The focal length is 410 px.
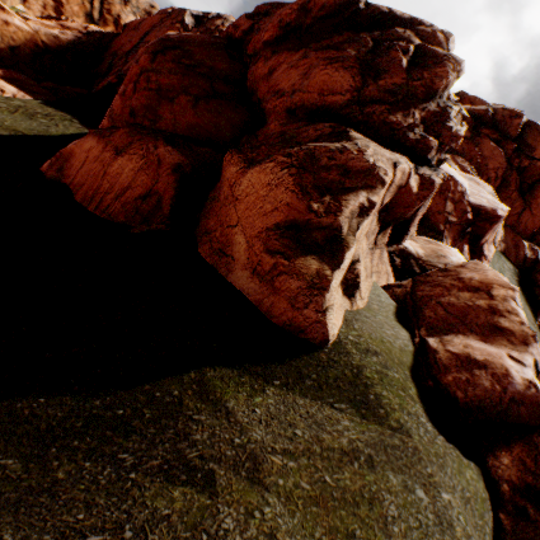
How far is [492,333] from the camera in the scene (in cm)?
688

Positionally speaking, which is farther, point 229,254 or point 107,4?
point 107,4

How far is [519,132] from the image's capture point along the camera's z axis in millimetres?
45303

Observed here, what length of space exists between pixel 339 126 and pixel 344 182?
1575mm

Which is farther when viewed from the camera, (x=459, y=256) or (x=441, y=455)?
(x=459, y=256)

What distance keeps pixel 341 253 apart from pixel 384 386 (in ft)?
6.81

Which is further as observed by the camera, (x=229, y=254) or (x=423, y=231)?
(x=423, y=231)

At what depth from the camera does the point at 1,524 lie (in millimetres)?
3182

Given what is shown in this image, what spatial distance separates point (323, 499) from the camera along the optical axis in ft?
12.8

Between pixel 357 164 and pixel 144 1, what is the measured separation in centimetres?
6815

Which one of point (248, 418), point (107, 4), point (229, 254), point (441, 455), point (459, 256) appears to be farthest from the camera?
point (107, 4)

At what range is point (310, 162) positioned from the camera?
699 cm

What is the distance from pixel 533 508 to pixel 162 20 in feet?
118

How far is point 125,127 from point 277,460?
9.77 m

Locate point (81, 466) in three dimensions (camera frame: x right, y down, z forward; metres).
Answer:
(-1.77, 1.82, 3.80)

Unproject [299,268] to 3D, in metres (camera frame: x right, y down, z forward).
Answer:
(0.41, -0.06, 6.31)

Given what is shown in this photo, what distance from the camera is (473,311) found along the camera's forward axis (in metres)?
7.42

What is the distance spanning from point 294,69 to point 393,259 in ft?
16.9

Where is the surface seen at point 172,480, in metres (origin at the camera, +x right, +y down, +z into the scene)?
(-0.88, 1.82, 3.69)

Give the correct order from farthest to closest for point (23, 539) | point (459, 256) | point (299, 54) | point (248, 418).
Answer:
1. point (459, 256)
2. point (299, 54)
3. point (248, 418)
4. point (23, 539)

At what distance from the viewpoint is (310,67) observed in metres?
8.98

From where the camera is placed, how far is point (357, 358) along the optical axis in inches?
226

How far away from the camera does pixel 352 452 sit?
4.40 meters
